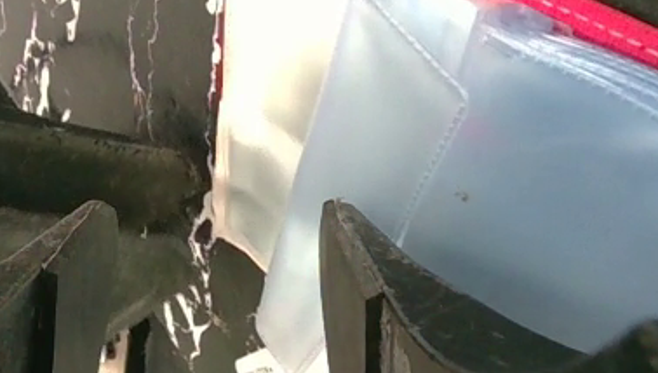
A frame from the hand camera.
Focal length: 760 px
Q1. Depth to the spot at pixel x=272, y=9, please. Tell me briefly.
A1. Around 155mm.

Q2. Estimate depth: the spot at pixel x=559, y=290. Tell me briefly.
A2. 124mm from the camera.

Q3. How far would I have to move to get from the spot at pixel x=108, y=229 to the spot at pixel x=272, y=9 in a straight line? Tell me briefly.
A3. Approximately 56mm.

Q4. Identify whichever of the spot at pixel x=364, y=84 and the spot at pixel x=248, y=126 lies farther from the camera. Answer in a sentence.
A4. The spot at pixel x=248, y=126 is the more distant one.

Q5. i need the depth for the spot at pixel x=314, y=122
Answer in a sentence.
A5. The camera is 159mm from the spot at pixel x=314, y=122.

Q6. Could you estimate how far the spot at pixel x=342, y=14 is from the camera? Answer in a sentence.
A6. That's 142mm.

Q7. Estimate how far from the lens the spot at pixel x=108, y=229 is. Answer in a sentence.
A7. It's 136mm away.

